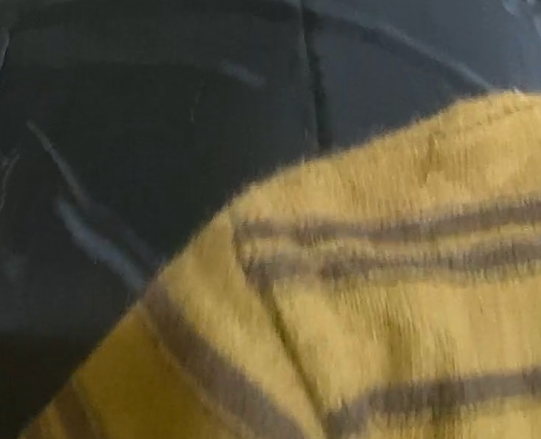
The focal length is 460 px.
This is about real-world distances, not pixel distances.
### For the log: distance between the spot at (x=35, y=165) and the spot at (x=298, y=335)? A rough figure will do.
about 170 mm

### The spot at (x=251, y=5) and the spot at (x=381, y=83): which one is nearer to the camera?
the spot at (x=381, y=83)

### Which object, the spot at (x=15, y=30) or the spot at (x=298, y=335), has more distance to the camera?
the spot at (x=15, y=30)

